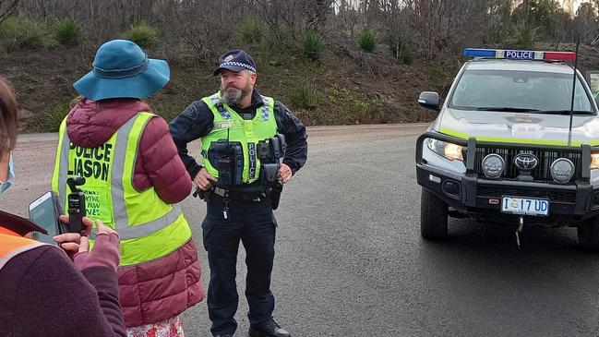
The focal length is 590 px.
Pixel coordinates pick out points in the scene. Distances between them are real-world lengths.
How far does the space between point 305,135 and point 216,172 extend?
74 cm

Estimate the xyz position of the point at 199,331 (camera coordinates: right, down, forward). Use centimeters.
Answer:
(-66, 109, 393)

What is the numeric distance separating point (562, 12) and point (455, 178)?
3347 centimetres

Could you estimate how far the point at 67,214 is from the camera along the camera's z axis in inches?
75.6

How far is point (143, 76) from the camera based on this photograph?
2682 mm

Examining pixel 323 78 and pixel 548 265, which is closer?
pixel 548 265

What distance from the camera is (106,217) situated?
2637 millimetres

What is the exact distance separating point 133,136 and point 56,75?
14.6 m

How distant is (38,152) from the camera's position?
34.5ft

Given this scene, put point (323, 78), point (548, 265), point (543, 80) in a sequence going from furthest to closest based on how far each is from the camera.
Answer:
point (323, 78) > point (543, 80) > point (548, 265)

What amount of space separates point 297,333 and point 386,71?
1810cm

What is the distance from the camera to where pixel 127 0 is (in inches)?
774

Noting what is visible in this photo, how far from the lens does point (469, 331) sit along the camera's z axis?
397 centimetres

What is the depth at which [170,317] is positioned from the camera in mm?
2734

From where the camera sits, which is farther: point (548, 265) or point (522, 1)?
point (522, 1)

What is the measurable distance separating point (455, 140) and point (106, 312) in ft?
13.5

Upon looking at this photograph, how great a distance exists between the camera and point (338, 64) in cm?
2067

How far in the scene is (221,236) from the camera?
12.1 ft

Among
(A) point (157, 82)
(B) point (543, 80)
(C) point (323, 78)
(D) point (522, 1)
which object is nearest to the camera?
(A) point (157, 82)

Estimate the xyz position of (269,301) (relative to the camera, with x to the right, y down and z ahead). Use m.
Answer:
(-0.19, 0.88, 3.89)

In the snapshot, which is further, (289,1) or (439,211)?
(289,1)

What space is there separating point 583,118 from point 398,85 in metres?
15.0

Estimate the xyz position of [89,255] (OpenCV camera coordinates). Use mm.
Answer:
(-579, 239, 1622)
